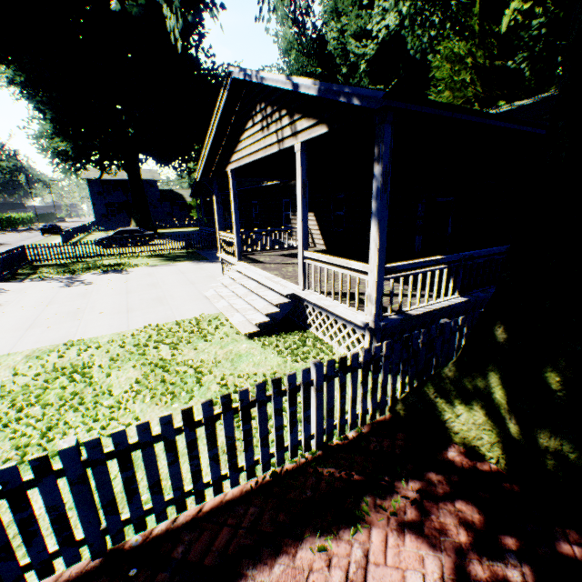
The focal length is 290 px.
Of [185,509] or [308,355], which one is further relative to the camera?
[308,355]

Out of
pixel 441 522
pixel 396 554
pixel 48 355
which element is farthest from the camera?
pixel 48 355

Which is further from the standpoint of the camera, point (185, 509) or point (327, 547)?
point (185, 509)

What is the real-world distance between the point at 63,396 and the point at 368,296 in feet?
18.7

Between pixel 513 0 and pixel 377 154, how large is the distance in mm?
15696

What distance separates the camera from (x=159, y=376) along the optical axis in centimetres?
571

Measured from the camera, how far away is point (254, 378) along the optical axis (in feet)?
18.3

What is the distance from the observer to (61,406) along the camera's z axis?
16.0ft

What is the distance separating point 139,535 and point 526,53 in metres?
19.5

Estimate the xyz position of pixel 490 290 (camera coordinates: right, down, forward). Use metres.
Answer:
(4.79, -0.01, 6.99)

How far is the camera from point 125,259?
1945 centimetres

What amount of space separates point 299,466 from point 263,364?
2.62 metres

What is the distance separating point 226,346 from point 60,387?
3185mm

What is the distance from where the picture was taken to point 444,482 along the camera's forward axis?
3.40 metres

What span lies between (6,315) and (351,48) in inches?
1735

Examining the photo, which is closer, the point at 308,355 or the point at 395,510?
the point at 395,510

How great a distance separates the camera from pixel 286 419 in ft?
14.7

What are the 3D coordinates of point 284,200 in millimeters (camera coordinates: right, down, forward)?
(-416, -5524, 17766)

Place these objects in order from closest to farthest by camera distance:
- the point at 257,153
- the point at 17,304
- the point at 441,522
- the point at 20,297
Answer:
the point at 441,522, the point at 257,153, the point at 17,304, the point at 20,297

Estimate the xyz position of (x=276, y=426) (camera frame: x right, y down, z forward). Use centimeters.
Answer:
(-17, 159, 344)

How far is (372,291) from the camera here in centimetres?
519

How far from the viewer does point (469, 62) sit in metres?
13.5

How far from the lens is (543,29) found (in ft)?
39.2
